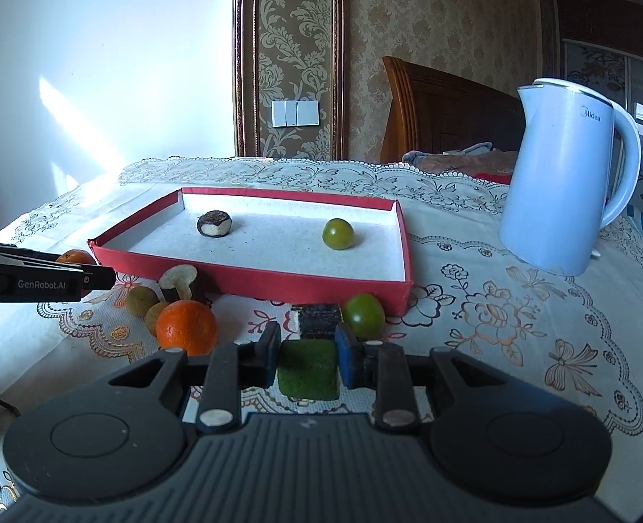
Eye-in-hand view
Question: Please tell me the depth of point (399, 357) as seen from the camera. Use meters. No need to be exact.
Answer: Around 0.09 m.

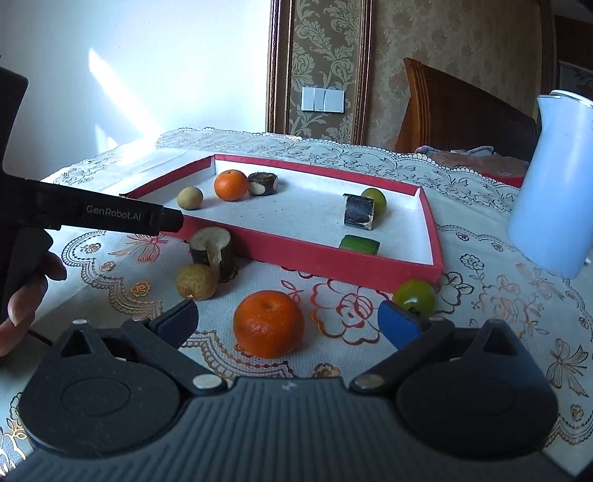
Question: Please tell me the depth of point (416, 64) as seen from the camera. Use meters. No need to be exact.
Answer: Around 0.97 m.

